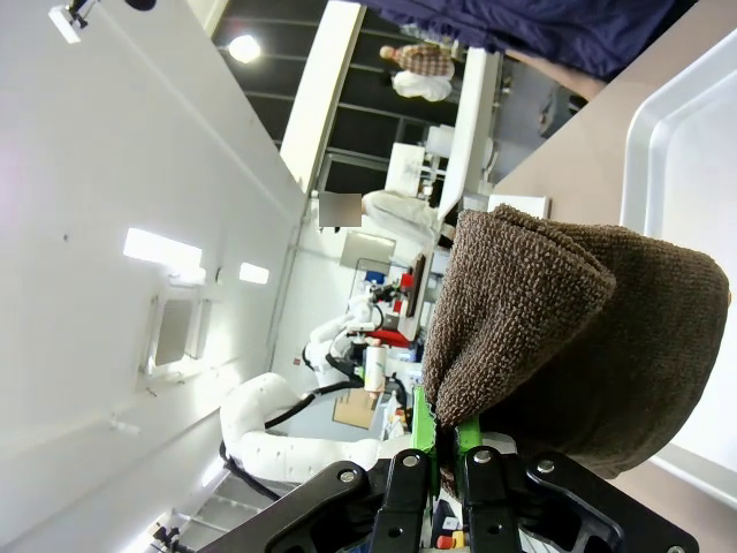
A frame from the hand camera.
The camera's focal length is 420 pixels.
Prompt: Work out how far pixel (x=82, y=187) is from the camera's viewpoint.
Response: 1.70 metres, roughly.

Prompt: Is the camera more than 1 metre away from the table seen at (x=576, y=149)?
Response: No.

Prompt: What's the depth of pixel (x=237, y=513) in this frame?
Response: The depth is 3.88 metres.

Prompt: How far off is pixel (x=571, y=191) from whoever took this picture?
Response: I'd say 0.59 metres.

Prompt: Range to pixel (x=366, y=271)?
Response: The camera is 6.45 metres from pixel (x=366, y=271).

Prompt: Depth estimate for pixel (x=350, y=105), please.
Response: About 6.19 metres from the camera.

